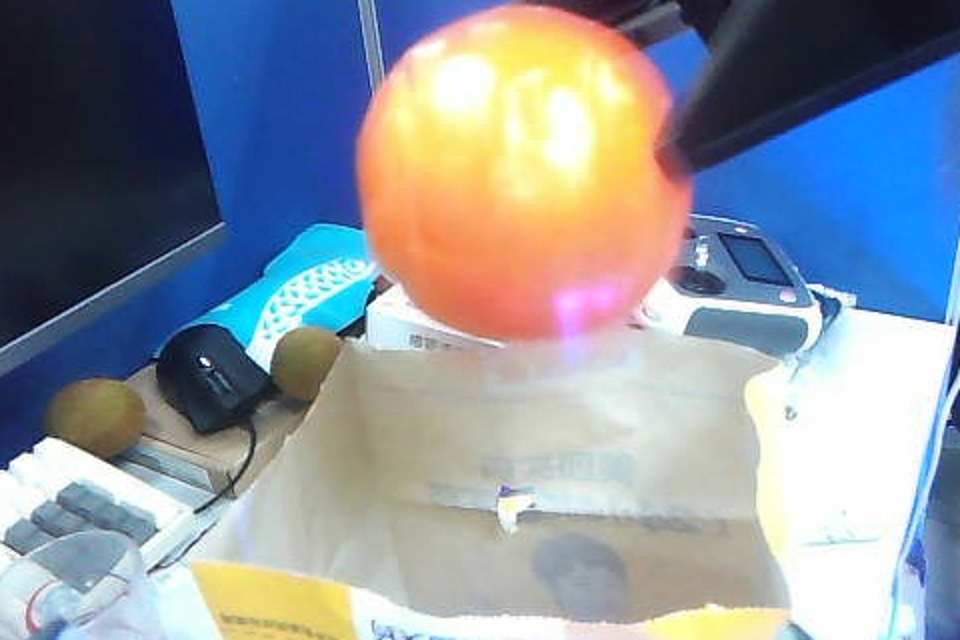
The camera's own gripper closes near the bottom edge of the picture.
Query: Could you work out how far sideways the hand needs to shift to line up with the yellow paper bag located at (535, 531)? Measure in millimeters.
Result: 16 millimeters right
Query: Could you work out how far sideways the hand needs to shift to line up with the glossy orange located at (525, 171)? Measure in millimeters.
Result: 11 millimeters right
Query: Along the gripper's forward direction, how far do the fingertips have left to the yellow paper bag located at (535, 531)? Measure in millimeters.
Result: 177 millimeters
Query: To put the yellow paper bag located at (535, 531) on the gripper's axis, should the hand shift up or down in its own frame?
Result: down
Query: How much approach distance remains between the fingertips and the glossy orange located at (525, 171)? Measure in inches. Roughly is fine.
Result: 4 inches
